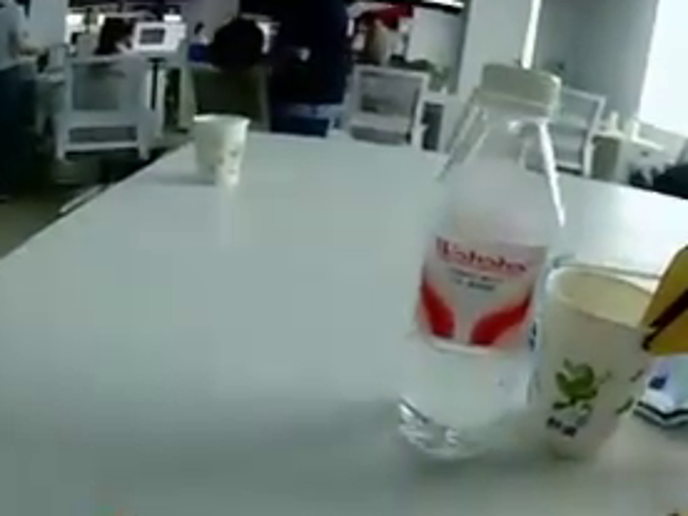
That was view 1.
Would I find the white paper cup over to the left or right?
Right.
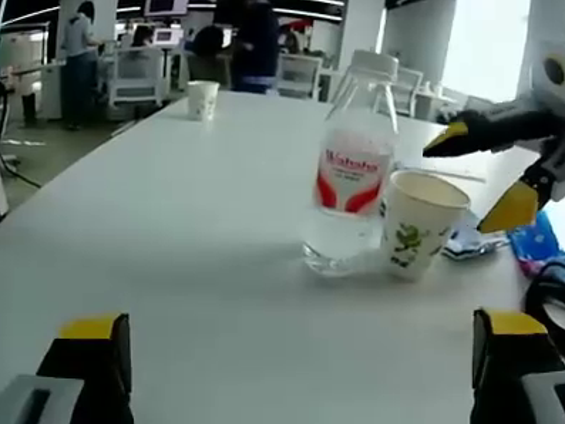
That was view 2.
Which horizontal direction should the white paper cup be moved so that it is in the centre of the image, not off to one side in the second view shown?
Left.
